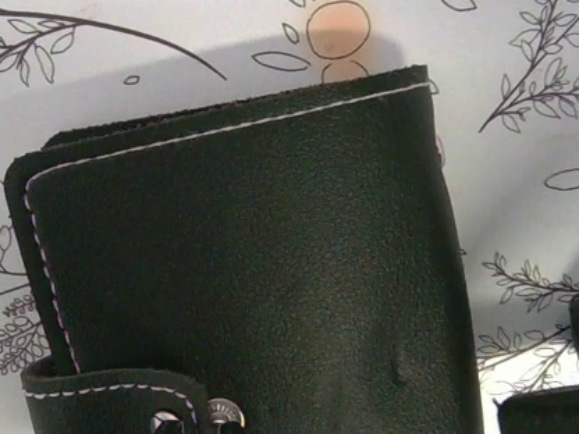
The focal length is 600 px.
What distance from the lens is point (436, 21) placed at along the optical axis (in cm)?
12.6

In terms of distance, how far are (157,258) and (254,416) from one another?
33 millimetres

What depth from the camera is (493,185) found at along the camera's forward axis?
0.133 metres

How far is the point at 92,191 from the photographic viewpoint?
9.4 cm

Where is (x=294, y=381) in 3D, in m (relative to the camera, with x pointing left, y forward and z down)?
(-0.001, 0.107, 0.029)

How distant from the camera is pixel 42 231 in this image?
0.093 m

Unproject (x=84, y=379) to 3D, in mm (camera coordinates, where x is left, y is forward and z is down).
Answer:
(34, 95, 27)

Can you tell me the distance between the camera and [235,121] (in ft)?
0.329

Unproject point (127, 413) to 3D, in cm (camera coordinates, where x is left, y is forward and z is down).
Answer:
(2.7, 9.6, 3.3)

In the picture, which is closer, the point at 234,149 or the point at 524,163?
the point at 234,149

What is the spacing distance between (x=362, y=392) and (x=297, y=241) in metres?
0.031

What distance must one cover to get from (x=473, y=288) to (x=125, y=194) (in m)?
0.078

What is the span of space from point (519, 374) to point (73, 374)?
9.6 centimetres

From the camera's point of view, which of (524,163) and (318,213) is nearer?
(318,213)

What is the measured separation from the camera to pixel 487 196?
13.3cm

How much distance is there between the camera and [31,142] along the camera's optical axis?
0.355ft

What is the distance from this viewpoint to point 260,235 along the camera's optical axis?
0.336 ft

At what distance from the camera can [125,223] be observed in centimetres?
9.6

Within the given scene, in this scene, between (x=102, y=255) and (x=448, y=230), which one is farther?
(x=448, y=230)

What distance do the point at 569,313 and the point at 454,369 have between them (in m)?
0.036
